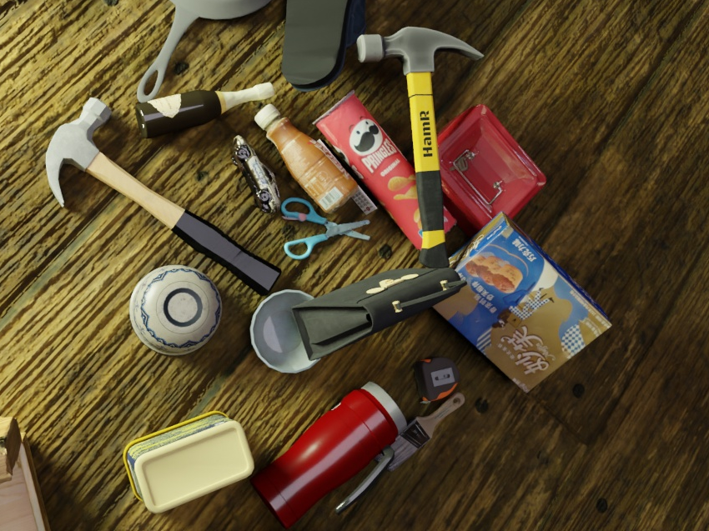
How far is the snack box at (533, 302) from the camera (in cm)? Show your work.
Edge pixels: (458, 250), (570, 359)
True size parallel to the image plane ≈ 21.6 cm
Size in the image = √((570 − 458)² + (359 − 250)²) = 156 px
Focal length ≈ 770 px
Distance = focal length × true size ÷ size in the image = 770 × 21.6 ÷ 156 = 106.6 cm
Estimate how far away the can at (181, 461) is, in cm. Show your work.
Edge pixels: (129, 481), (246, 438)
True size parallel to the image plane ≈ 14.7 cm
Size in the image = √((246 − 129)² + (481 − 438)²) = 125 px
Distance = focal length × true size ÷ size in the image = 770 × 14.7 ÷ 125 = 90.6 cm
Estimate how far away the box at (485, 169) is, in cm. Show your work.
Edge pixels: (441, 128), (515, 216)
True size parallel to the image plane ≈ 16.5 cm
Size in the image = √((515 − 441)² + (216 − 128)²) = 115 px
Distance = focal length × true size ÷ size in the image = 770 × 16.5 ÷ 115 = 110.5 cm
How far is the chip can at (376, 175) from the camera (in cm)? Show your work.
Edge pixels: (318, 117), (421, 246)
True size parallel to the image plane ≈ 22.9 cm
Size in the image = √((421 − 318)² + (246 − 117)²) = 165 px
Distance = focal length × true size ÷ size in the image = 770 × 22.9 ÷ 165 = 106.9 cm
